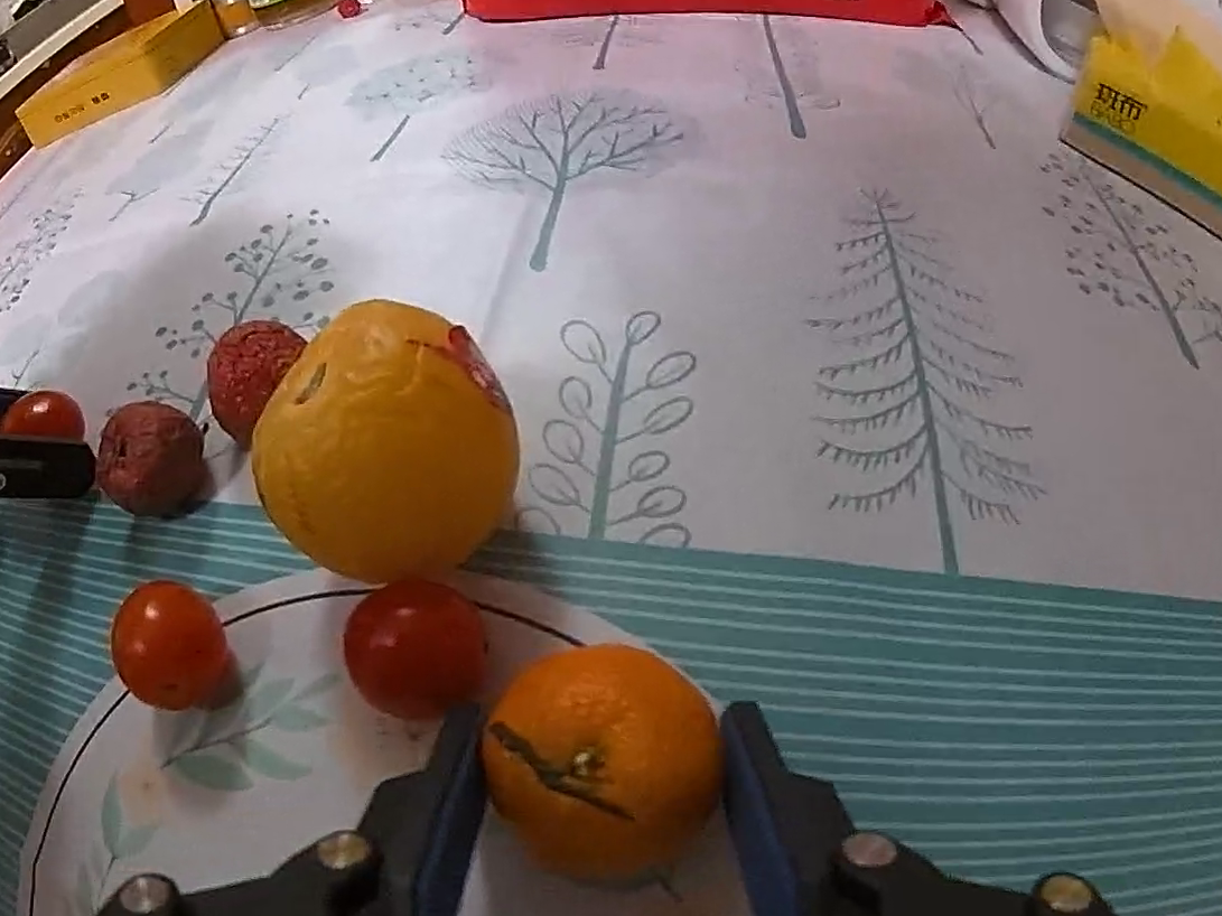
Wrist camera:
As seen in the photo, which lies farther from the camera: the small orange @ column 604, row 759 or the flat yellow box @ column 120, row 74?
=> The flat yellow box is farther.
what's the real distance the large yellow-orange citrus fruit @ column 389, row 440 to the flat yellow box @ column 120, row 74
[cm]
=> roughly 51.6 cm
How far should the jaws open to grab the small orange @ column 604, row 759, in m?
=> I'd say 0.039 m.
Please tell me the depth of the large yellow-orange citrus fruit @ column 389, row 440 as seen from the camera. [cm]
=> Roughly 11.0 cm from the viewpoint.
